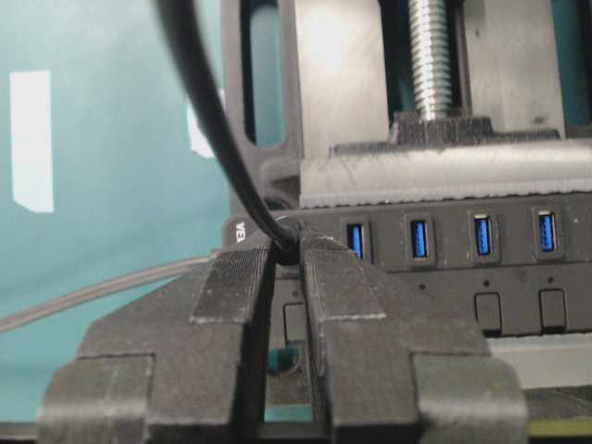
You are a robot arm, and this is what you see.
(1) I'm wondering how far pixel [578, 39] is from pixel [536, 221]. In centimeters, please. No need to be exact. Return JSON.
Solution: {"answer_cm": 11}
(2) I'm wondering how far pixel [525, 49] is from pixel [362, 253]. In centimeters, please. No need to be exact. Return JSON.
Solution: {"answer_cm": 11}
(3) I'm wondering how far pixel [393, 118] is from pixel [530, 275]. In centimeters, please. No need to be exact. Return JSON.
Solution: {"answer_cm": 9}
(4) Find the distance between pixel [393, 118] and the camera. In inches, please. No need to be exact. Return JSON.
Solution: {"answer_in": 10}
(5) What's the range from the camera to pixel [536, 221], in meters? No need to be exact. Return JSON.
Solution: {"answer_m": 0.20}
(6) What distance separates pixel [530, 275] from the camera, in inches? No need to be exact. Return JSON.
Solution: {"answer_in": 8}
